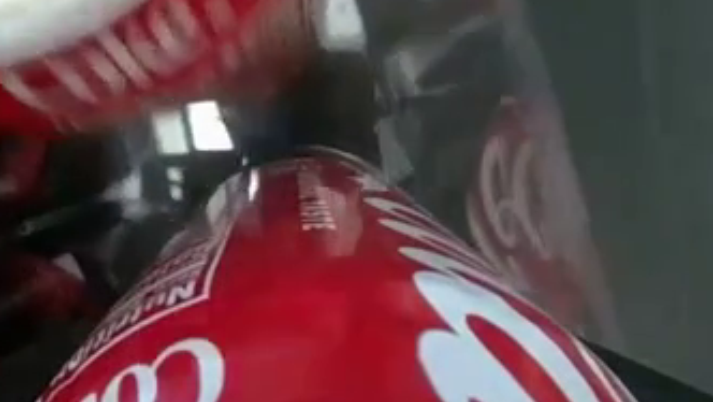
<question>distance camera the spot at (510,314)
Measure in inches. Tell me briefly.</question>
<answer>The spot at (510,314) appears at a camera distance of 2.7 in.</answer>
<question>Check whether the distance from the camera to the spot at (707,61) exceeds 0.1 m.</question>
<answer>Yes</answer>
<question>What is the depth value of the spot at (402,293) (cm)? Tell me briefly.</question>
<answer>The estimated depth of the spot at (402,293) from the camera is 6.6 cm.</answer>
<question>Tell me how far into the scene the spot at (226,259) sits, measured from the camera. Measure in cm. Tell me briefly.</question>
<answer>Looking through the camera, the spot at (226,259) is about 7.7 cm away.</answer>
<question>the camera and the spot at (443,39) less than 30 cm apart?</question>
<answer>Yes</answer>
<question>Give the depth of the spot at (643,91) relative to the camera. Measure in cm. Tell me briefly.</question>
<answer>The spot at (643,91) lies at roughly 18.2 cm from the camera.</answer>
